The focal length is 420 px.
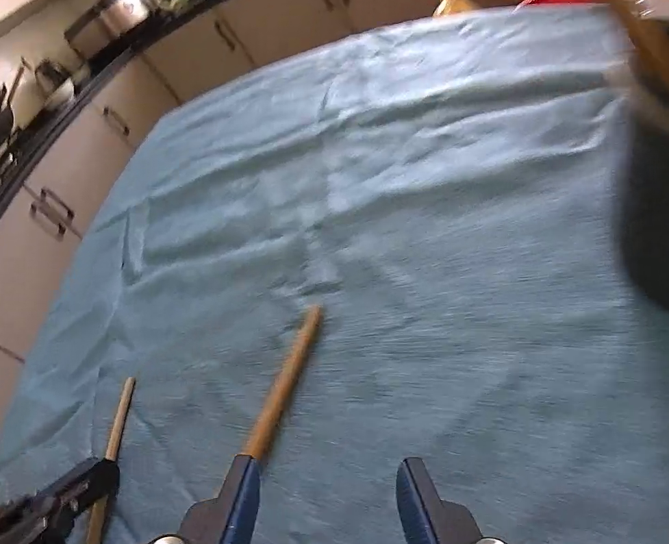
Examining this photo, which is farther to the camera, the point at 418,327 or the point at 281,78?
the point at 281,78

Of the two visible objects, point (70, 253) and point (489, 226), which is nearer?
point (489, 226)

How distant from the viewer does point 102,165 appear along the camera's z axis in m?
1.139

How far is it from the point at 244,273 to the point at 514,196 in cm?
16.2

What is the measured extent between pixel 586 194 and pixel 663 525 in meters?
0.161

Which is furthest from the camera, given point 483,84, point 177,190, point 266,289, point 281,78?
point 281,78

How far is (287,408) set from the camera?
183mm

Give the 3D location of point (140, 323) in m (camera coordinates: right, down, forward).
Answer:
(-0.135, 0.031, 0.269)

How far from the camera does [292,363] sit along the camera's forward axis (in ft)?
0.628

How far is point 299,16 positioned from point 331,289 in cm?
133.7

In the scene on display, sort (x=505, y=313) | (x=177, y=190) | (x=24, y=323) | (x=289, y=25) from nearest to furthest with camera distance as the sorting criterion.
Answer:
(x=505, y=313) < (x=177, y=190) < (x=24, y=323) < (x=289, y=25)

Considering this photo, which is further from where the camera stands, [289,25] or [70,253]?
[289,25]

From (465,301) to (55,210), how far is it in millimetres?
1145

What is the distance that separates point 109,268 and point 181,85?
1394mm

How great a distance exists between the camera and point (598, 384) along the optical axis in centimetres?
13.6

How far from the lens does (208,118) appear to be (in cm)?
45.4

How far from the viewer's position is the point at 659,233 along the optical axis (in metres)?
0.122

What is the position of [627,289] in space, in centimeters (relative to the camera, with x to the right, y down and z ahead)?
(12.9, 0.1, 15.3)

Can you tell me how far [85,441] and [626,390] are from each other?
300mm

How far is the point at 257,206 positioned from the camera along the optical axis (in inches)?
11.46

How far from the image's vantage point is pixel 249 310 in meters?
0.231

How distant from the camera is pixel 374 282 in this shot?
0.207 meters

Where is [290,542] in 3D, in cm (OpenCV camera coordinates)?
(-1.8, 10.7, 14.2)
